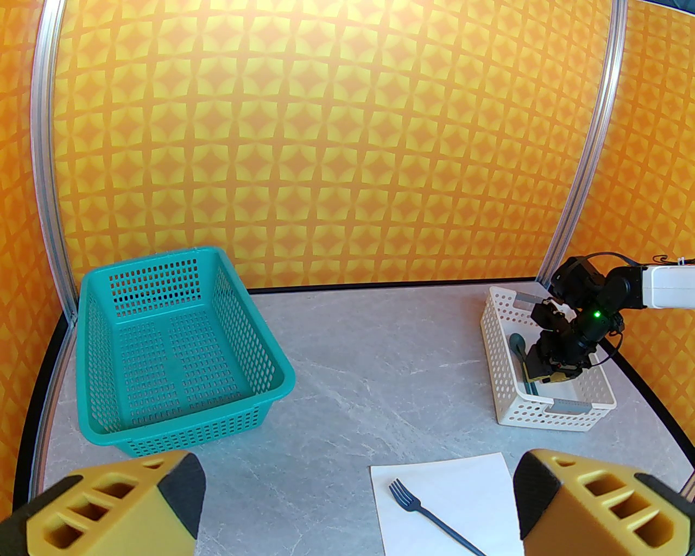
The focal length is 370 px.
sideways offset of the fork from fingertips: right: 78mm
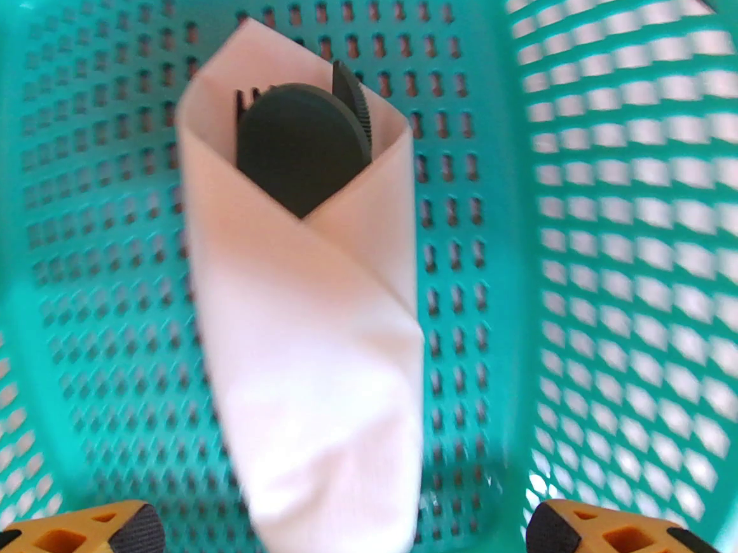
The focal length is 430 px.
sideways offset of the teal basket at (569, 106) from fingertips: right: 84mm
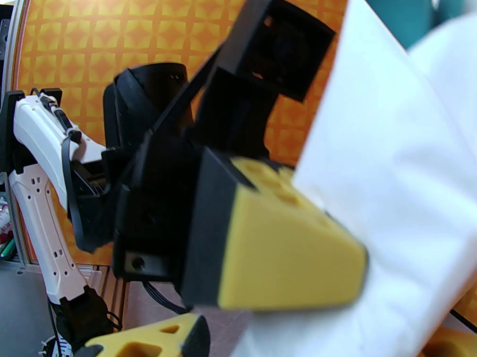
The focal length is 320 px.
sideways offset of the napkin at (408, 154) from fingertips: right: 25mm
